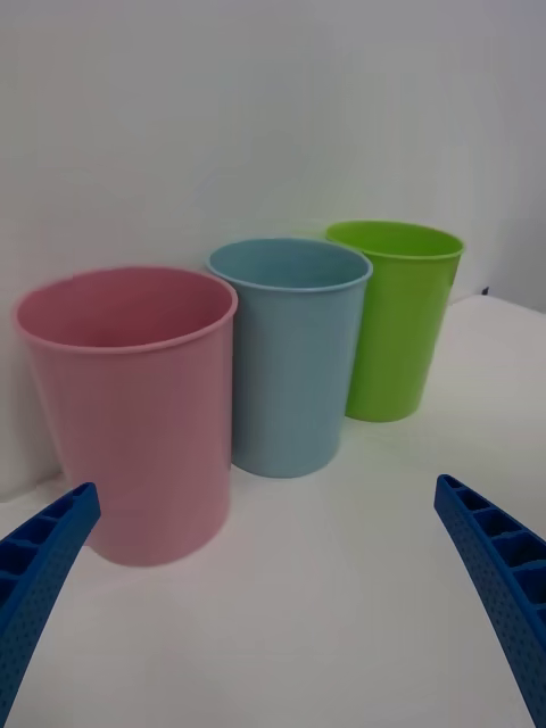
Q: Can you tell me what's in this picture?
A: Pink, light blue and green bins stand in a row on a white surface against a pale wall, with two blue gripper fingers in the foreground.
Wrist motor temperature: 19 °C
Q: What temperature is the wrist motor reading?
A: 19 °C
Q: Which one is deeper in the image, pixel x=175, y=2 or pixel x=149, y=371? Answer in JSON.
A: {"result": "pixel x=175, y=2"}
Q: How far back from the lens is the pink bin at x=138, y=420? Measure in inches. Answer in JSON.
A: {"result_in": 12.3}
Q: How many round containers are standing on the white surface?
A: There are three round containers.
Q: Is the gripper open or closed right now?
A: It's open.
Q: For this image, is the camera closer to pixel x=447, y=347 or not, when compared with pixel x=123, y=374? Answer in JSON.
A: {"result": false}
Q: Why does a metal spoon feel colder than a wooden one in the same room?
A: Metal conducts heat away from your hand faster than wood does.
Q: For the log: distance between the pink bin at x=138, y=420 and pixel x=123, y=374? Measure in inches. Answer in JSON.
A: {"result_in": 1.6}
